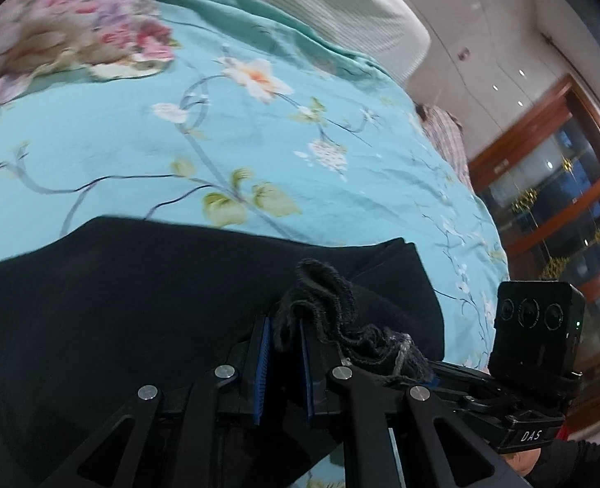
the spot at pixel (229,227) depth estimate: 16.7 cm
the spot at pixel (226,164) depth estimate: 19.1 cm
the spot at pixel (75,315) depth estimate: 7.6 cm
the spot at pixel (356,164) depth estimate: 30.4 cm
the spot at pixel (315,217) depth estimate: 21.9 cm
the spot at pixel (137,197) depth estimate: 13.6 cm
